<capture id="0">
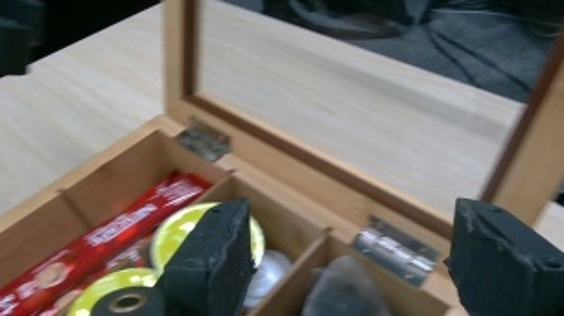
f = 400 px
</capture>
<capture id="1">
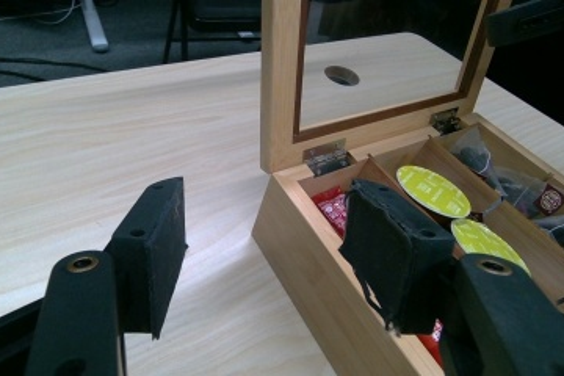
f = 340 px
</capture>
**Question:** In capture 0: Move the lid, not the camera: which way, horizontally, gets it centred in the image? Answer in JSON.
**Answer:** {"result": "left"}

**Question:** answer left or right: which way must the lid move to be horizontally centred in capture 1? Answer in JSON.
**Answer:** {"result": "left"}

